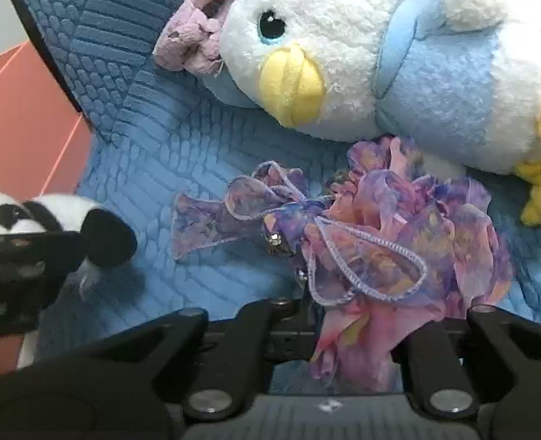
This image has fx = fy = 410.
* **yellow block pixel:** not found
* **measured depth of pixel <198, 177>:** 27 cm
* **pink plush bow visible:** true
